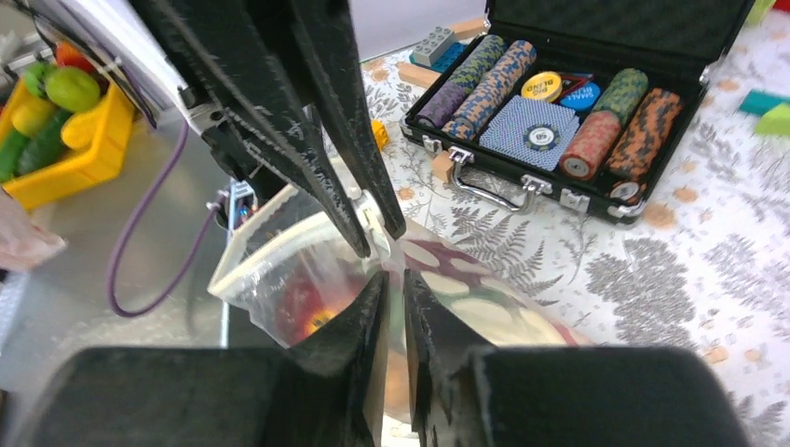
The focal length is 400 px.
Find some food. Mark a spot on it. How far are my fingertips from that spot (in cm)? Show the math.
Where the fingertips would meet: at (396, 277), depth ~ 14.9 cm
Food: at (73, 88), depth ~ 70.3 cm
Ahead = object depth - fingertip depth = 70.3 - 14.9 = 55.4 cm
Right of the fingertips ~ -57.4 cm
Down from the fingertips ~ -26.6 cm
Distance = sqrt(ahead**2 + right**2 + down**2) = sqrt(55.4**2 + (-57.4)**2 + (-26.6)**2) = 84.1 cm
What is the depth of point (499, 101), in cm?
50.8
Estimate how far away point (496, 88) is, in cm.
50.4
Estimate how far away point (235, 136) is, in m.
0.432
